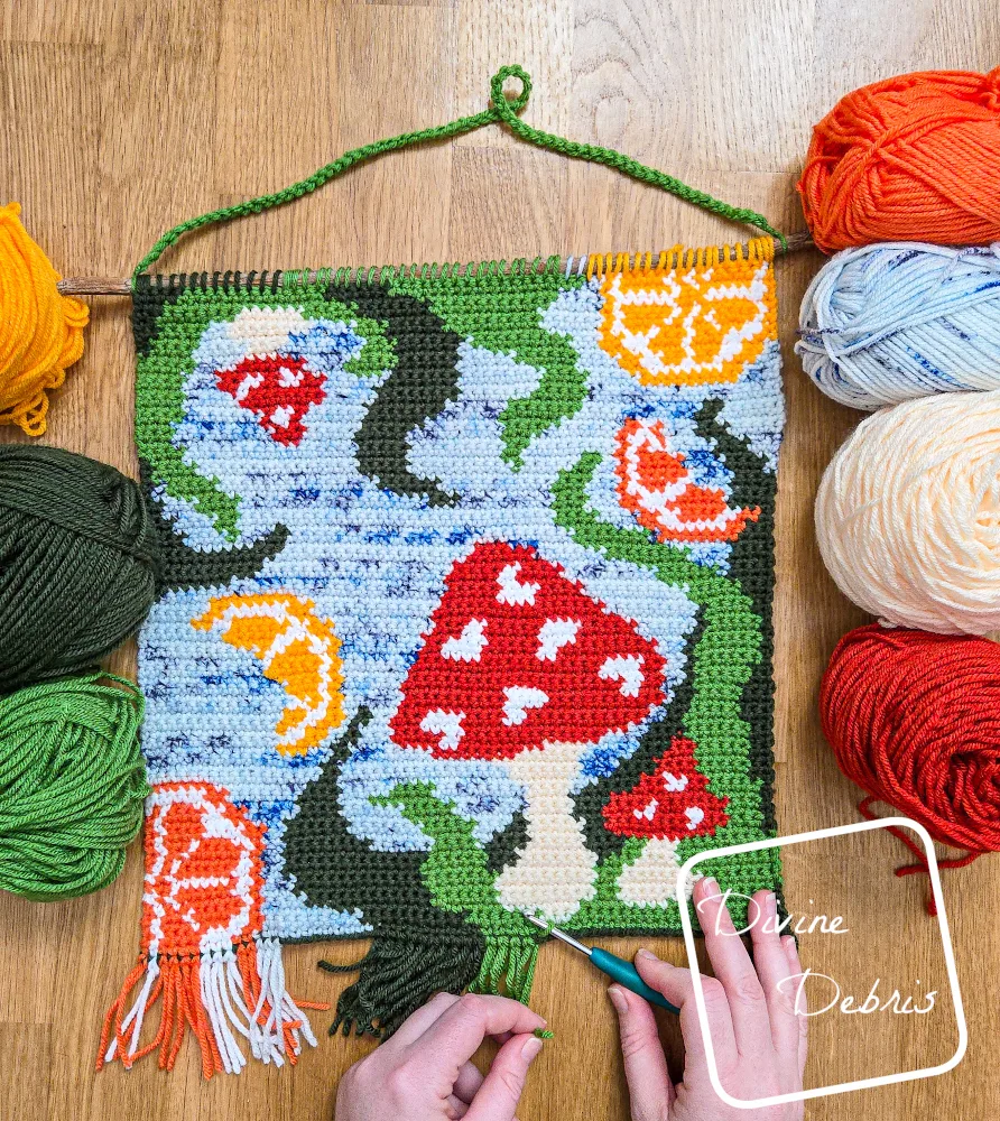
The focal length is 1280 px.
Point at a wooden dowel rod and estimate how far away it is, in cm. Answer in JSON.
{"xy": [126, 281], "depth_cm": 77.7}
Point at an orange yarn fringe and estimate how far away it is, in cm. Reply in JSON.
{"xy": [209, 1009], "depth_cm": 76.1}
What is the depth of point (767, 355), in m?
0.764
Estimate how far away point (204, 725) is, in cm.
77.2
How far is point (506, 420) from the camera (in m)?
0.775
